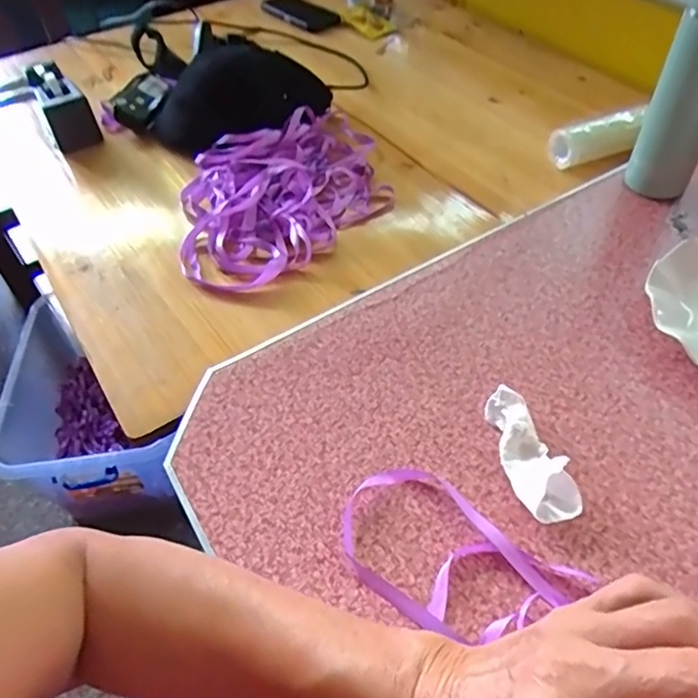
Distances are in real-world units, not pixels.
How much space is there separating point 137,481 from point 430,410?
0.788 metres

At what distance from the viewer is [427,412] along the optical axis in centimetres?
46.8

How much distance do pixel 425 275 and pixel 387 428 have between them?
0.175m

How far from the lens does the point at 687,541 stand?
39.3 cm

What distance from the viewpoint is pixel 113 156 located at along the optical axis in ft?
2.517

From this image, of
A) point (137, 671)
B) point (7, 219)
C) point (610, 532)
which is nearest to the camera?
point (137, 671)

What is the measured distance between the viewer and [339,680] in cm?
27.2

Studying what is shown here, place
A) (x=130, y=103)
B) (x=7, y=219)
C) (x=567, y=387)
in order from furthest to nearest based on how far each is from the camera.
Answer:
1. (x=7, y=219)
2. (x=130, y=103)
3. (x=567, y=387)

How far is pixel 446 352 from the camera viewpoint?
505 mm

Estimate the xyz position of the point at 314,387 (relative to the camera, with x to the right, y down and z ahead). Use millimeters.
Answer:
(-30, 33, 489)

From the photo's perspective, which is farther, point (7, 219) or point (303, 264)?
point (7, 219)

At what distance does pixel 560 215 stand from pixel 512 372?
224 millimetres

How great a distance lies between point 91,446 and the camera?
3.773ft

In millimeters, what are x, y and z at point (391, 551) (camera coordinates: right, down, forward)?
(29, 140, 399)

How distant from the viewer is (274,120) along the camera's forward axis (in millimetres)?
712

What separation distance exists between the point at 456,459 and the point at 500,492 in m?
0.040

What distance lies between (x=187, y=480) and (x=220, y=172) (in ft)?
1.288

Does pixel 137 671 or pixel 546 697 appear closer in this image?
pixel 546 697

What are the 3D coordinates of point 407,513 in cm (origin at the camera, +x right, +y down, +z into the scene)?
(4.2, 11.9, 41.5)

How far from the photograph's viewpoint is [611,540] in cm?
39.6

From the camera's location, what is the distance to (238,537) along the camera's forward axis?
409mm

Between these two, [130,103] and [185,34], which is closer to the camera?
[130,103]

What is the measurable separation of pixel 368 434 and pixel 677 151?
0.431 meters
